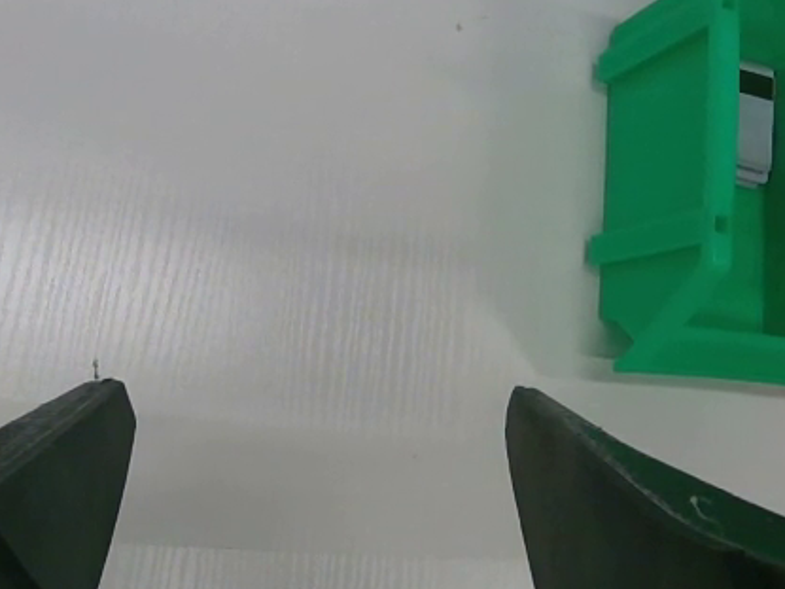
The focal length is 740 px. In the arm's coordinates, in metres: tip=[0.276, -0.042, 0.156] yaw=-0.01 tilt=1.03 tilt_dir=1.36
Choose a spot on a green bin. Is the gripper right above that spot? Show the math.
Green bin: at (710, 213)
Going straight down, the gripper lands at: (211, 392)
Gap right in the image ≈ 0.170 m
Gap up in the image ≈ 0.068 m
Image right, in the arm's axes = (cos(yaw), sin(yaw)) = (cos(-0.01), sin(-0.01)) = (1.000, -0.010)
Image up, in the arm's axes = (-sin(yaw), cos(yaw)) = (0.010, 1.000)
Move = gap right * image right + gap up * image up = 0.170 * (1.000, -0.010) + 0.068 * (0.010, 1.000) = (0.171, 0.066) m
New position = tip + move = (0.276, -0.042) + (0.171, 0.066) = (0.447, 0.024) m
Distance to move = sqrt(0.171^2 + 0.066^2) = 0.183 m
Lined up (within 0.02 m)? 0.183 >= 0.02, so no
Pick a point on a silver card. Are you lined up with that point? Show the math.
Silver card: at (755, 127)
Going straight down, the gripper lands at: (211, 392)
Gap right in the image ≈ 0.267 m
Gap up in the image ≈ 0.135 m
Image right, in the arm's axes = (cos(yaw), sin(yaw)) = (cos(-0.01), sin(-0.01)) = (1.000, -0.010)
Image up, in the arm's axes = (-sin(yaw), cos(yaw)) = (0.010, 1.000)
Move = gap right * image right + gap up * image up = 0.267 * (1.000, -0.010) + 0.135 * (0.010, 1.000) = (0.268, 0.132) m
New position = tip + move = (0.276, -0.042) + (0.268, 0.132) = (0.544, 0.090) m
Distance to move = sqrt(0.268^2 + 0.132^2) = 0.299 m
Lined up (within 0.02 m)? 0.299 >= 0.02, so no
